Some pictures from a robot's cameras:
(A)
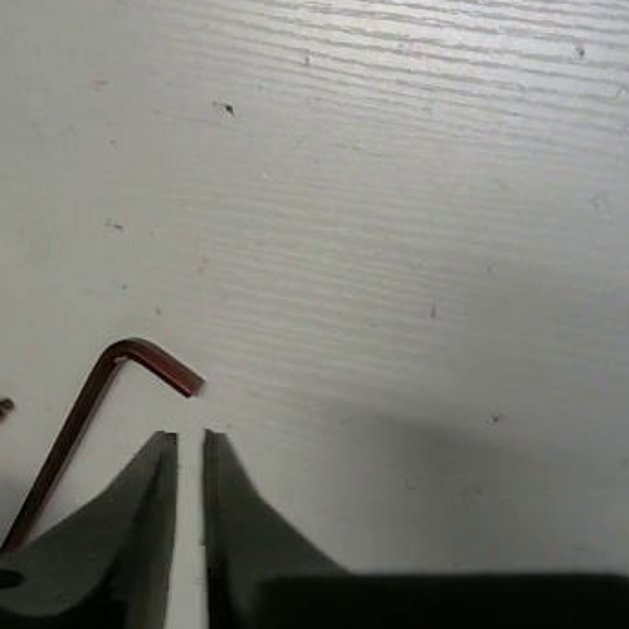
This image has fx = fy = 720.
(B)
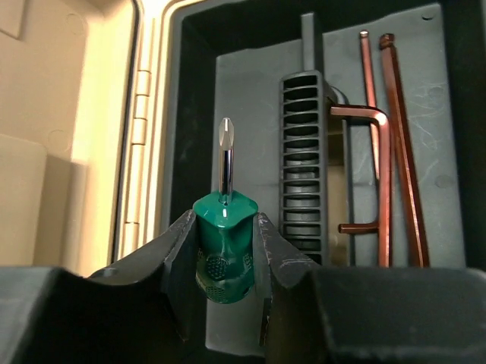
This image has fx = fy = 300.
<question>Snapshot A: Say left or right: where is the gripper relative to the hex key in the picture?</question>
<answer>right</answer>
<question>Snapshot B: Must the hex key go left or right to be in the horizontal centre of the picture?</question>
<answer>left</answer>
